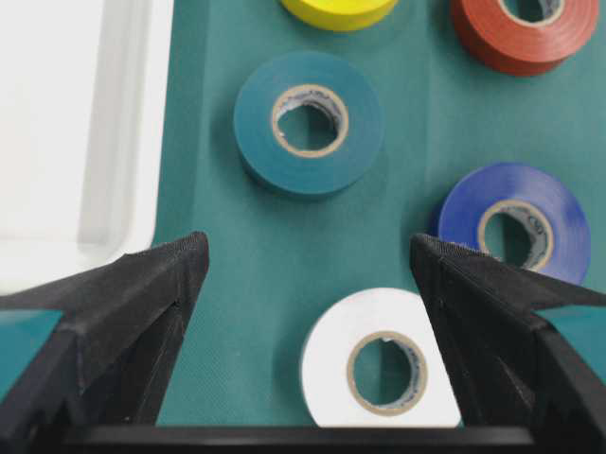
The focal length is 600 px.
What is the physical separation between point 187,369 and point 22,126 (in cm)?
14.2

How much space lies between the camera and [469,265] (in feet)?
0.43

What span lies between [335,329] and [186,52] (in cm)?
15.7

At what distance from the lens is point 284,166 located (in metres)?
0.28

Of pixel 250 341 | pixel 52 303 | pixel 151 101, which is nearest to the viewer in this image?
pixel 52 303

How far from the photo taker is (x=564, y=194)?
29.0 cm

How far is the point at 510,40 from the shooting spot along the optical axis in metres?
0.30

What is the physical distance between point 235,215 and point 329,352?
7.9cm

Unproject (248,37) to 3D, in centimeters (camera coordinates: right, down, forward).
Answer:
(-2.3, -9.6, 31.0)

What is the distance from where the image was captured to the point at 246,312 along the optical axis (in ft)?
0.93

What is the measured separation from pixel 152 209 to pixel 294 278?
78 mm

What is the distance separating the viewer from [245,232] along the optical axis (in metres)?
0.29

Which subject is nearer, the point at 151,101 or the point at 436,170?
the point at 151,101

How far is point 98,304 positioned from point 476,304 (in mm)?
73

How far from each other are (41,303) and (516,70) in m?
0.28

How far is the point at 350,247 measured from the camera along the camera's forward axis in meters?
0.29

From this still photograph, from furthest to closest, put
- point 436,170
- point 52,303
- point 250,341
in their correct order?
point 436,170
point 250,341
point 52,303

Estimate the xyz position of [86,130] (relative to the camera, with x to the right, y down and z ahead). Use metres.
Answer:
(-0.101, -0.045, 0.294)

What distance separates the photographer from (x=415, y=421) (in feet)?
0.88

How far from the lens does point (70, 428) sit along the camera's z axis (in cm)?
8.7

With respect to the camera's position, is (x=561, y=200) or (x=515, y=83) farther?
(x=515, y=83)

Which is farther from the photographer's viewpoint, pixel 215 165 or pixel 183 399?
pixel 215 165

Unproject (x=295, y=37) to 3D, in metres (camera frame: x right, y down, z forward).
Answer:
(0.001, -0.097, 0.313)
